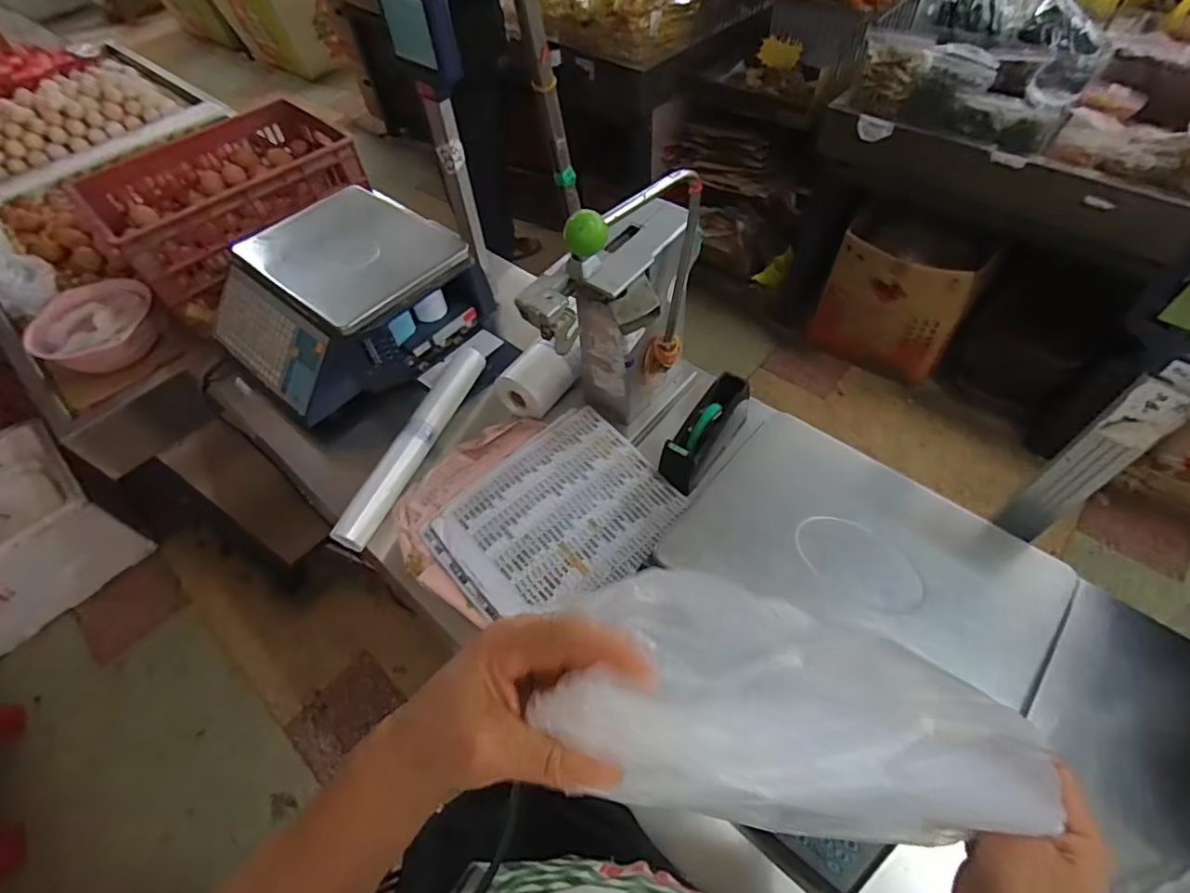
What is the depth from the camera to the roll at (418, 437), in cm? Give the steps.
Opposite edges: (477, 349), (342, 546)
Real size parallel to the image plane: about 35.7 cm
Size in the image = sqrt((477 - 342)^2 + (546 - 349)^2) = 239 px
Focal length: about 560 px
Distance from the camera = focal length * real size / size in the image = 560 * 35.7 / 239 = 83.6 cm
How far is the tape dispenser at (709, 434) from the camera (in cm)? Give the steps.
Opposite edges: (745, 380), (667, 482)
Real size parallel to the image plane: about 18.5 cm
Size in the image = sqrt((745 - 667)^2 + (482 - 380)^2) = 128 px
Distance from the camera = focal length * real size / size in the image = 560 * 18.5 / 128 = 80.9 cm
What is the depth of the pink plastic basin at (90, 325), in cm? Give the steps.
Opposite edges: (23, 331), (158, 331)
Real size parallel to the image plane: about 27.0 cm
Size in the image = 158 - 23 = 135 px
Distance from the camera = focal length * real size / size in the image = 560 * 27.0 / 135 = 112.0 cm
